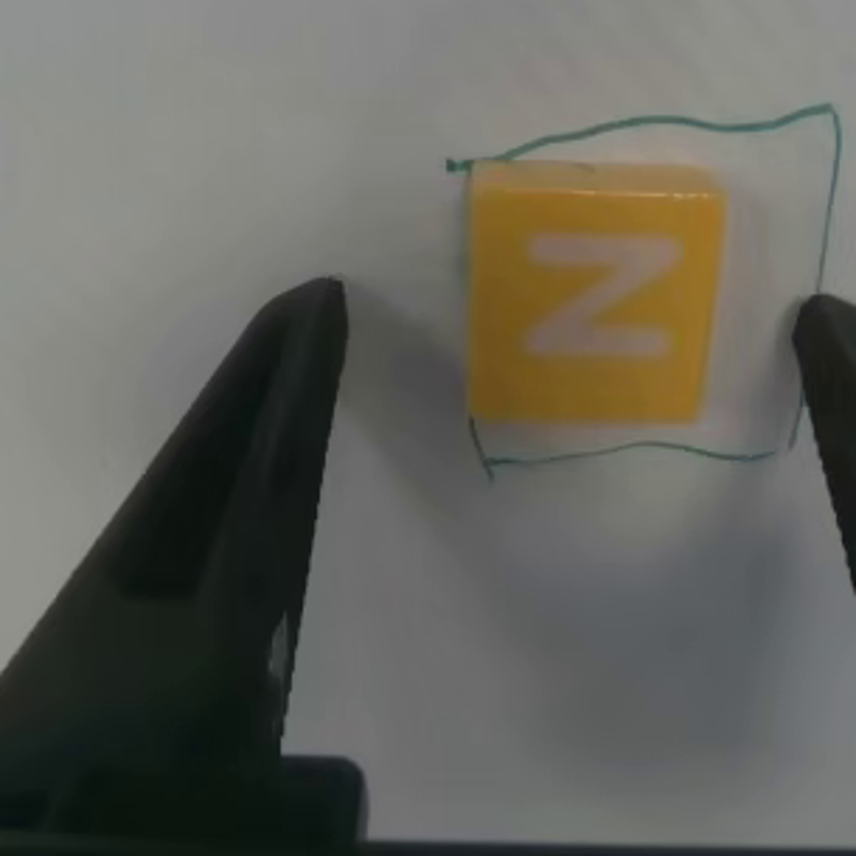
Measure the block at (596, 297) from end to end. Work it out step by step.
Actual size: about 3.4 cm
Opposite edges: (596, 164), (596, 422)
Size in pixels = 422 - 164 = 258 px
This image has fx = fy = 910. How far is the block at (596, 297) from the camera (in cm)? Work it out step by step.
Distance from the camera = focal length * actual size / size in pixels = 910 * 3.4 / 258 = 12.0 cm
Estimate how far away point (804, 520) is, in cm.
14.3
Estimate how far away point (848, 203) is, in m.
0.122
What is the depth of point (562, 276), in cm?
11.4
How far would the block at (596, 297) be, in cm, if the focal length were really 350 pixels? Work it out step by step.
Distance from the camera = focal length * actual size / size in pixels = 350 * 3.4 / 258 = 4.6 cm
